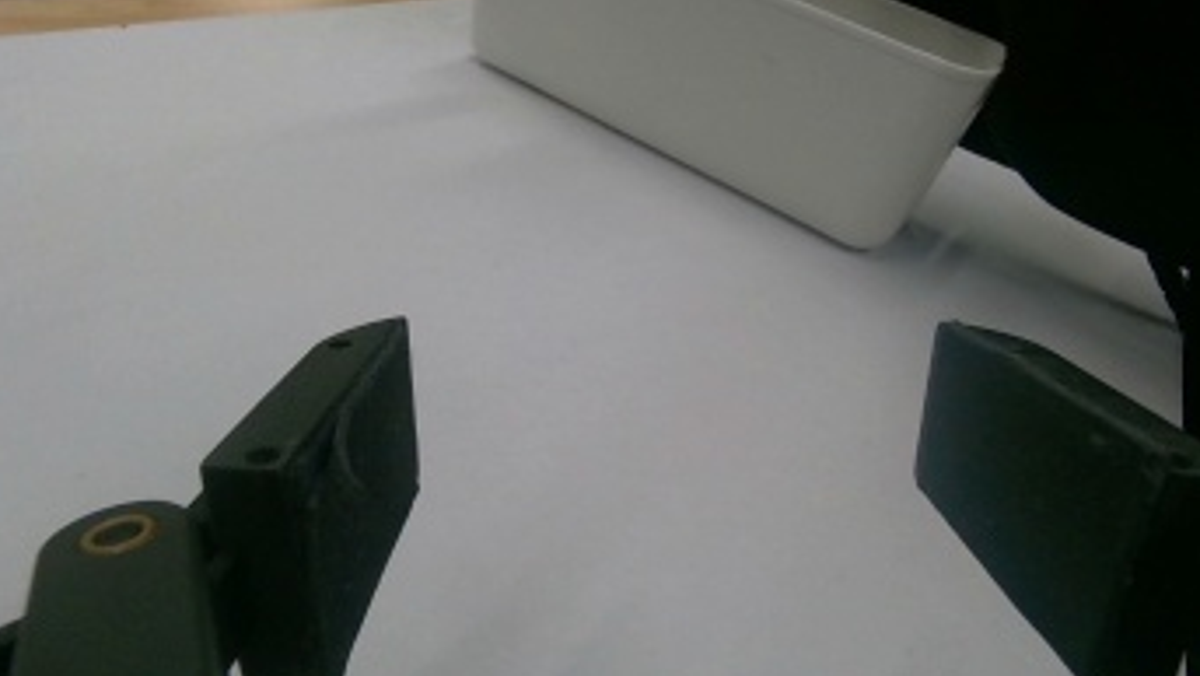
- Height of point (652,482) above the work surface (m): 0.00
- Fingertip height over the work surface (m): 0.09
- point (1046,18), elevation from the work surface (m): 0.11
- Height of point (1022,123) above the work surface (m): 0.07
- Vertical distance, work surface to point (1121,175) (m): 0.06
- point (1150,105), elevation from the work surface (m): 0.09
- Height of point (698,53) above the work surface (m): 0.06
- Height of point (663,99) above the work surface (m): 0.03
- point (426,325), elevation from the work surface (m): 0.00
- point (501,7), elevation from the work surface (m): 0.04
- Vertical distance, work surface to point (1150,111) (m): 0.09
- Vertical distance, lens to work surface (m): 0.16
